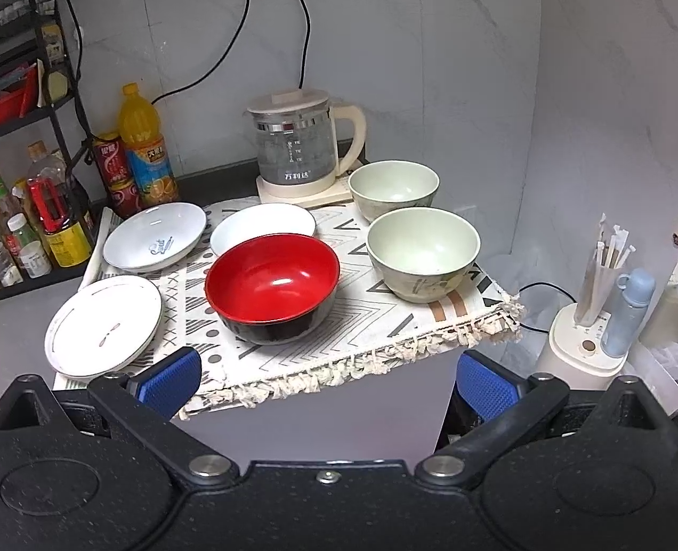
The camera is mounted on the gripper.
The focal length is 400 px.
Checking the spot at pixel <125, 292> against the spot at pixel <437, 6>, the farther from the camera turns out to be the spot at pixel <437, 6>.
Out of the spot at pixel <473, 300> and the spot at pixel <447, 90>, the one further from the camera is the spot at pixel <447, 90>.
Measured from the camera, the closer of the spot at pixel <281, 395> and the spot at pixel <364, 213> is the spot at pixel <281, 395>.
The spot at pixel <324, 51> is at a depth of 0.729 m.
As the crow flies, the spot at pixel <437, 6> to the spot at pixel <447, 90> is 0.216 m.
